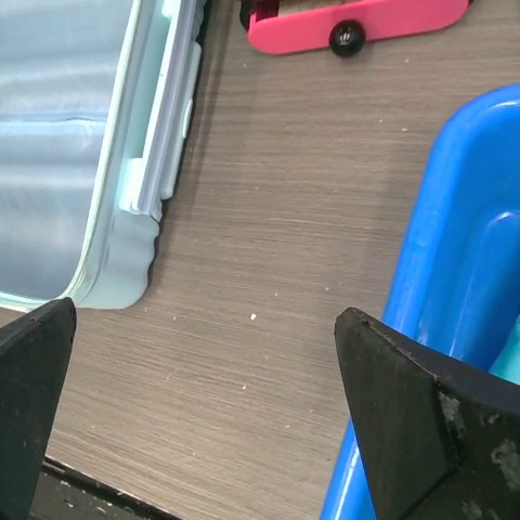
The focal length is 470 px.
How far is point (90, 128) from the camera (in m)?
0.533
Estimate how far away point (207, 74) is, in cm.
48.9
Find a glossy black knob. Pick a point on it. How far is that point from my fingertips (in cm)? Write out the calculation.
Where the fingertips would meet: pixel (202, 314), depth ≈ 14.9 cm
Glossy black knob: pixel (348, 35), depth ≈ 38.6 cm
Forward = object depth - fingertip depth = 38.6 - 14.9 = 23.7 cm
Right of the fingertips ≈ 11.6 cm
Down from the fingertips ≈ -20.4 cm
Total distance = √(forward² + right² + down²) = √(23.7² + 11.6² + (-20.4)²) = 33.4 cm
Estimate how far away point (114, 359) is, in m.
0.476
